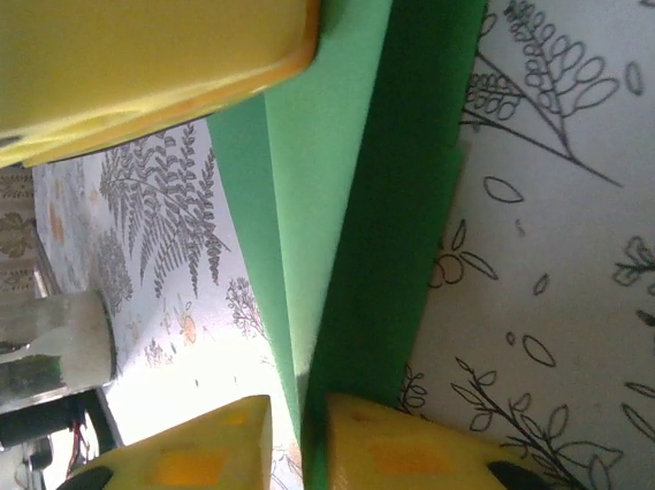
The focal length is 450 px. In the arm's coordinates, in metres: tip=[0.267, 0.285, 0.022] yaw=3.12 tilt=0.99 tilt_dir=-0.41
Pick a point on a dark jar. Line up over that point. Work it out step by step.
Dark jar: pixel (31, 359)
Spot straight below the gripper: (299, 414)
Offset right in the picture ≈ -0.223 m
Offset up in the picture ≈ -0.050 m, after correcting for the viewing angle (in raw pixels, the point is above the landing spot)
Picture right, in the arm's axes = (cos(yaw), sin(yaw)) = (cos(3.12), sin(3.12)) = (-1.000, 0.022)
Picture up, in the arm's axes = (-sin(yaw), cos(yaw)) = (-0.022, -1.000)
Move = offset right * picture right + offset up * picture up = -0.223 * (-1.000, 0.022) + (-0.050) * (-0.022, -1.000) = (0.224, 0.045) m
Target = tip + move = (0.267, 0.285) + (0.224, 0.045) = (0.491, 0.330) m
Distance to move = sqrt(0.224^2 + 0.045^2) = 0.228 m
Lined up to begin with (within 0.02 m)? 0.228 >= 0.02, so no
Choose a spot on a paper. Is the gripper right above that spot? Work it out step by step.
Paper: pixel (382, 140)
Spot straight below the gripper: (299, 414)
Offset right in the picture ≈ 0.021 m
Offset up in the picture ≈ 0.053 m
Picture right, in the arm's axes = (cos(yaw), sin(yaw)) = (cos(3.12), sin(3.12)) = (-1.000, 0.022)
Picture up, in the arm's axes = (-sin(yaw), cos(yaw)) = (-0.022, -1.000)
Move = offset right * picture right + offset up * picture up = 0.021 * (-1.000, 0.022) + 0.053 * (-0.022, -1.000) = (-0.022, -0.053) m
Target = tip + move = (0.267, 0.285) + (-0.022, -0.053) = (0.245, 0.232) m
Distance to move = sqrt((-0.022)^2 + (-0.053)^2) = 0.057 m
Lined up (within 0.02 m)? 0.057 >= 0.02, so no
